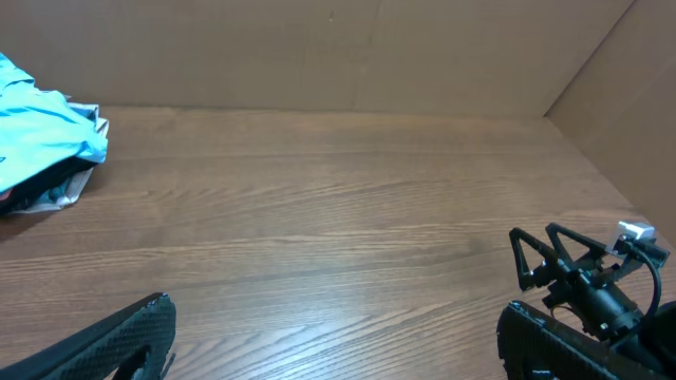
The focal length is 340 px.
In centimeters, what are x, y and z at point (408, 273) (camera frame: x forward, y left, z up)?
(61.5, -12.4, -14.9)

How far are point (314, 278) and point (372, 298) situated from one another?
102 millimetres

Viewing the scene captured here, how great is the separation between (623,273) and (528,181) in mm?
509

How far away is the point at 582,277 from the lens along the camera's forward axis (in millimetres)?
390

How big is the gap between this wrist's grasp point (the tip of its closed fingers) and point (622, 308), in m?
0.444

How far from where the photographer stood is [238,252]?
1.889ft

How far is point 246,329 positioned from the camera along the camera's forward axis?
0.498 metres

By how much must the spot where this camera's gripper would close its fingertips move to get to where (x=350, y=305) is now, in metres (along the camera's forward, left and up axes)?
(0.459, -0.019, -0.152)

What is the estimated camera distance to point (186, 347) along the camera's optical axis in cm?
46.6

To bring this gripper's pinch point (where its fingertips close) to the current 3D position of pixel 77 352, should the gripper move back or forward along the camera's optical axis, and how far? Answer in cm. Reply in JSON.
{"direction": "back", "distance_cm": 3.4}

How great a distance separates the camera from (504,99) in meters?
1.009

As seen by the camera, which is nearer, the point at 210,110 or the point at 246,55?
the point at 246,55

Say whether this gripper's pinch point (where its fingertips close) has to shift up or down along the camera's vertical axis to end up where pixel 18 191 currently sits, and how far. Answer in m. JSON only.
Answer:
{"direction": "up", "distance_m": 0.033}

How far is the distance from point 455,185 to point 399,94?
28.7cm

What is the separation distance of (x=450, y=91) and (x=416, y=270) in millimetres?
548

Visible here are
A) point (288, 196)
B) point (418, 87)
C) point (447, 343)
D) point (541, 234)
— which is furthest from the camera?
point (418, 87)

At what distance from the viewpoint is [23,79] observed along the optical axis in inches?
21.51

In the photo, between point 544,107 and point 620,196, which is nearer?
point 620,196

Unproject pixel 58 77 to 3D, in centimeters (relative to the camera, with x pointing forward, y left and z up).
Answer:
(67.9, 56.1, 22.7)

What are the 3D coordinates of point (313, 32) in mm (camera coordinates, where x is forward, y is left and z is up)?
(723, 55, 336)

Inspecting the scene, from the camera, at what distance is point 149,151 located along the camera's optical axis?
683 mm

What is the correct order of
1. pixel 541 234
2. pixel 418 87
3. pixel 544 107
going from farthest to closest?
pixel 544 107
pixel 418 87
pixel 541 234

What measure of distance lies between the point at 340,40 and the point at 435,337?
24.40 inches

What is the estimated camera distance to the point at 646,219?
86.1 centimetres

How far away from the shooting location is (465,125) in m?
0.980

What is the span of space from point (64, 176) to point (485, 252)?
0.753m

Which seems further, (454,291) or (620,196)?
(620,196)
